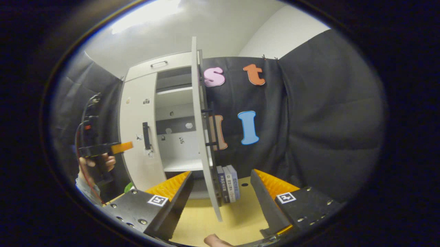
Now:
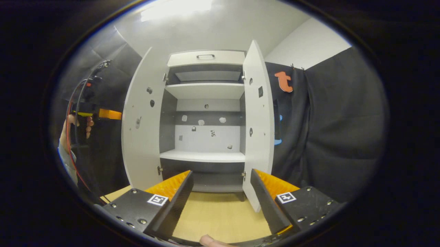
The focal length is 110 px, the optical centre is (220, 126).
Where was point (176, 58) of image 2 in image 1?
[133, 71]
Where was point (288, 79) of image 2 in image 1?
[259, 71]
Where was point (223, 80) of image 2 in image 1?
[184, 83]
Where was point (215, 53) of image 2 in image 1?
[167, 59]
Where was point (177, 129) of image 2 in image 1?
hidden
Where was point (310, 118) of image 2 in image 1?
[289, 110]
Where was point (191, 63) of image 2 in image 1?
[146, 74]
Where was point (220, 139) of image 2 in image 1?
[190, 145]
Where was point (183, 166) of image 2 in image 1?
hidden
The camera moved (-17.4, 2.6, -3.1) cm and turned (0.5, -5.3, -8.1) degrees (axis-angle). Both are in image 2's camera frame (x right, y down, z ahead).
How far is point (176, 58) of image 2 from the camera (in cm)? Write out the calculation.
Same point in image 1: (133, 71)
Lens distortion: too large to triangulate
Depth by eye ≈ 55.4 cm
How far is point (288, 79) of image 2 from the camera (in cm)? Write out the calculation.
Same point in image 1: (259, 71)
Lens distortion: too large to triangulate
Depth by eye ≈ 90.1 cm
